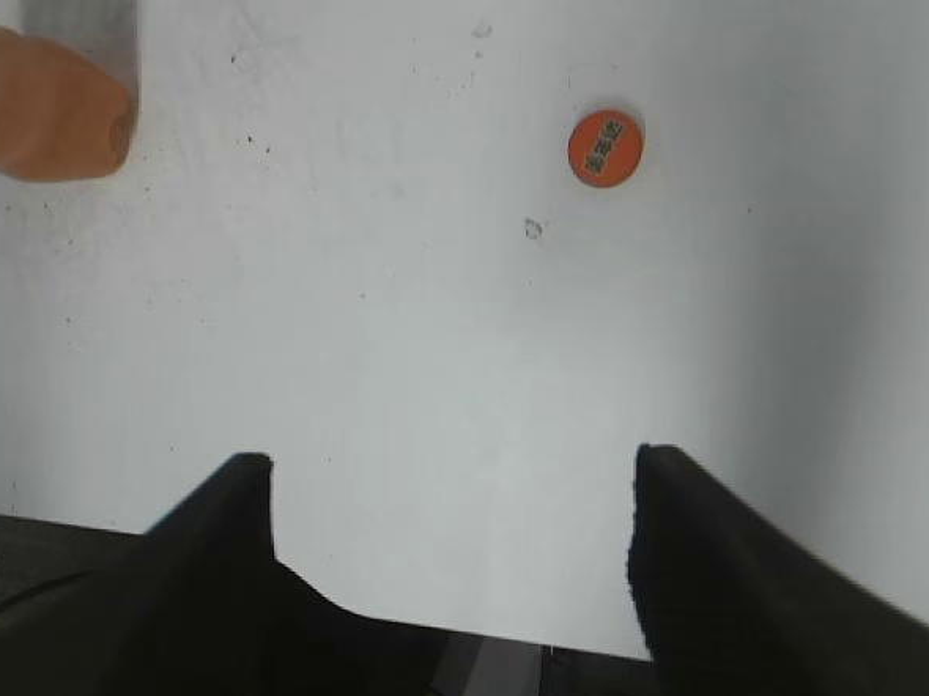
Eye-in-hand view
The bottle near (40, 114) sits 0.27 metres from the gripper's fingertips.
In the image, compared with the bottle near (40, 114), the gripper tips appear lower.
